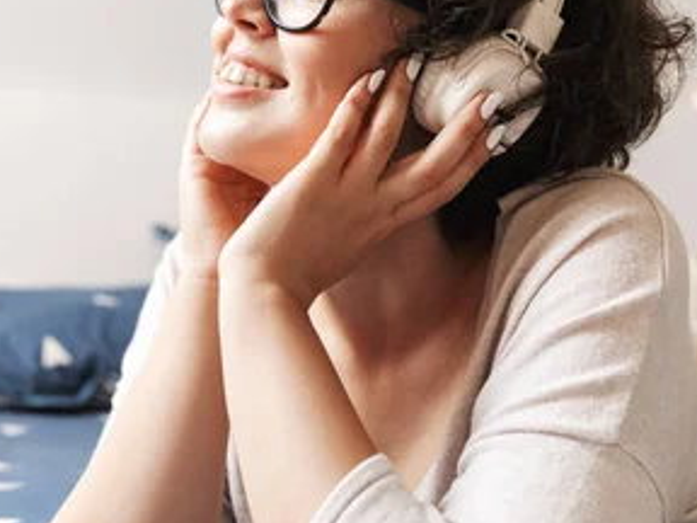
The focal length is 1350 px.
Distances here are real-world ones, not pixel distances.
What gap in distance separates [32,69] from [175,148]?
309 mm

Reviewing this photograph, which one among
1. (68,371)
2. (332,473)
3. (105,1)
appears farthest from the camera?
(105,1)

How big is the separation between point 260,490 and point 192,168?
386 mm

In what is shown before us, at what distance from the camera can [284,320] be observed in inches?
36.5

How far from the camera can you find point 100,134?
2.62 meters

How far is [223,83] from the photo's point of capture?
1.10m

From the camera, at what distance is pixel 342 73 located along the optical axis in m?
1.05

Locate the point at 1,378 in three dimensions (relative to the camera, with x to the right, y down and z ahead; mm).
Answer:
(-551, 187, 2174)

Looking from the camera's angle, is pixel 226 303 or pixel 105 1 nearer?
pixel 226 303

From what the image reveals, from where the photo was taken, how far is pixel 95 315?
7.58 ft

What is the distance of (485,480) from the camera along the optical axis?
2.89 ft

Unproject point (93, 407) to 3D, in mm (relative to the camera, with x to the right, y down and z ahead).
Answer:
(-418, 240, 2235)

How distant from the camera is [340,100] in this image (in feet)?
3.46

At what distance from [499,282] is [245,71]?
26 cm

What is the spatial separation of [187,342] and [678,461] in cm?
39

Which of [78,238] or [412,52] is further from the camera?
[78,238]

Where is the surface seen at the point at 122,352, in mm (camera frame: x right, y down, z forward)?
(-377, 152, 2274)

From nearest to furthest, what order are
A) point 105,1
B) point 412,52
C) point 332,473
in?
point 332,473 < point 412,52 < point 105,1

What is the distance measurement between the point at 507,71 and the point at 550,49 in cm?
9

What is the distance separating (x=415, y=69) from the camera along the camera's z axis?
105 cm

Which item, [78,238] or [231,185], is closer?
[231,185]

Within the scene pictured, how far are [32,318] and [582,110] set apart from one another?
1.35 meters

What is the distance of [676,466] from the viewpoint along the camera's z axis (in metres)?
0.97
